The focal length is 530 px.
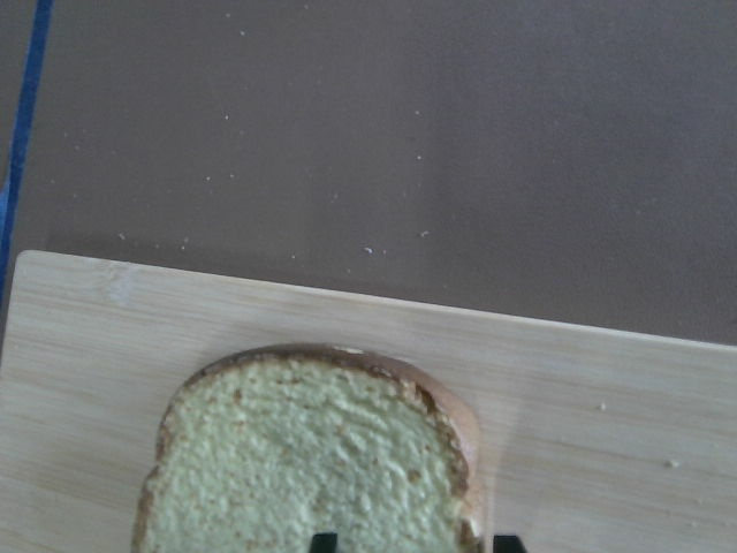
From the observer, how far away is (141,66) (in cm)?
23.0

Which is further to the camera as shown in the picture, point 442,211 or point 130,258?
point 130,258

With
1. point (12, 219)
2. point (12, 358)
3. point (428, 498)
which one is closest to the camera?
point (428, 498)

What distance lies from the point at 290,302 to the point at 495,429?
0.081 m

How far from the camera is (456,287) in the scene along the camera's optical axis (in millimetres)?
187

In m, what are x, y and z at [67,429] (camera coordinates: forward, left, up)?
(0.209, 0.119, -0.061)

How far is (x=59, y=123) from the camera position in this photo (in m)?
0.240

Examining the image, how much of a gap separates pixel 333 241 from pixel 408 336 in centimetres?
4.9

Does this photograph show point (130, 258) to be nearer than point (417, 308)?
No

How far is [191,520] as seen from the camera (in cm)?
17.0

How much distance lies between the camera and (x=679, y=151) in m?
0.171

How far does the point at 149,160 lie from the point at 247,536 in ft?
0.503

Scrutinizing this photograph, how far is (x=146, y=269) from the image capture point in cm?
20.5

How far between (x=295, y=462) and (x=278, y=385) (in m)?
0.024

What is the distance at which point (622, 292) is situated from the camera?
17.3 centimetres

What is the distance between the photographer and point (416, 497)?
15.2cm

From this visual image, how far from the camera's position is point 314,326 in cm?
18.5

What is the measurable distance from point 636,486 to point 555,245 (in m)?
0.077

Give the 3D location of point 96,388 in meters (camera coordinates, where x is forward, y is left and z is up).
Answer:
(0.207, 0.106, -0.044)

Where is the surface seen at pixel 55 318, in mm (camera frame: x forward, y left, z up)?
(214, 126, -18)

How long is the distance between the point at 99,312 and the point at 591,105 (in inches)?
7.74

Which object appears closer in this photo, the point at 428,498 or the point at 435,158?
the point at 428,498

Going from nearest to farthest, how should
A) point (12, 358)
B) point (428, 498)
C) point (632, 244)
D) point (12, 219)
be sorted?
point (428, 498) < point (632, 244) < point (12, 358) < point (12, 219)
